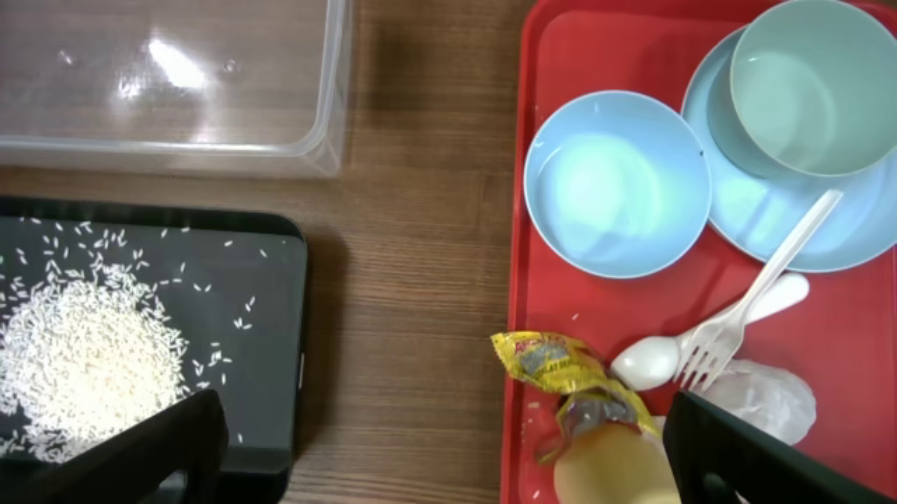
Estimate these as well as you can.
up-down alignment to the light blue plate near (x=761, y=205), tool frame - down by 4.0 centimeters
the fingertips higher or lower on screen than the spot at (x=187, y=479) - higher
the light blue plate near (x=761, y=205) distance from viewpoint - 32.7 centimeters
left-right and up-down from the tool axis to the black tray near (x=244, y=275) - left by 14.3 centimeters, then down by 8.1 centimeters
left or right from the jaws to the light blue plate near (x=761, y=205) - right
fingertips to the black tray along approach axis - 20.7 centimeters
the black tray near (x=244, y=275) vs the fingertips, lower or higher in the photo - higher
